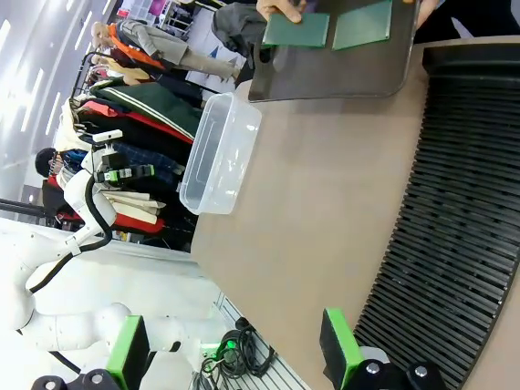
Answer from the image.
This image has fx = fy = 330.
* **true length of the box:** 30.1 cm
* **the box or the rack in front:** the rack
